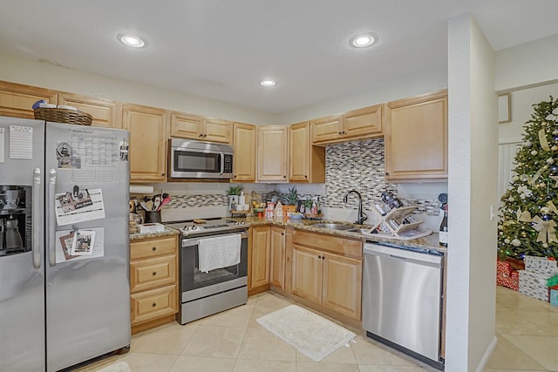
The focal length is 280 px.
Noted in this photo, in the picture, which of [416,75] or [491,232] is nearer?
[491,232]

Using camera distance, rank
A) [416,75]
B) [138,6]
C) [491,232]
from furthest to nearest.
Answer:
[416,75] > [491,232] > [138,6]

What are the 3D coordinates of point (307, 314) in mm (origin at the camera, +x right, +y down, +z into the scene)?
(289, 1316, 2865)

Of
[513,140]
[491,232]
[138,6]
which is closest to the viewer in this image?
[138,6]

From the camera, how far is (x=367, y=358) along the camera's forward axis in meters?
2.18

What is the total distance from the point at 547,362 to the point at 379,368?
51.1 inches

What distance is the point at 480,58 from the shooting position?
193cm

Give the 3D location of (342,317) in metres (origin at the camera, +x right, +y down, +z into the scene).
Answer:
(0.61, 1.27, 2.72)

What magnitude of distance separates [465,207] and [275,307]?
212 cm

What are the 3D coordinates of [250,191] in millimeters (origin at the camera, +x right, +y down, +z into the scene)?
(-409, 76, 4059)

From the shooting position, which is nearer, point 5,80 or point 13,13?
point 13,13

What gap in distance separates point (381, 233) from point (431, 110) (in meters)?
1.13

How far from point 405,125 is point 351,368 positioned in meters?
2.04

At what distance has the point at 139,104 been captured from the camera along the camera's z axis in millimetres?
3088

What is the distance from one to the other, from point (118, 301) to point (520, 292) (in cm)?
448

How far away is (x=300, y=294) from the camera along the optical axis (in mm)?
3062

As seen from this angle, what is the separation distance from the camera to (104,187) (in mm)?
2084

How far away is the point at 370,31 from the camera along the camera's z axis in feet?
6.55

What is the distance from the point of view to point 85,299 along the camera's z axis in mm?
2021

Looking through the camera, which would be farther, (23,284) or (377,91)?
(377,91)

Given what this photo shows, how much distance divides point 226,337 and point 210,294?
503mm

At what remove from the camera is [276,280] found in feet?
10.9

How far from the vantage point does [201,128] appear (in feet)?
10.6
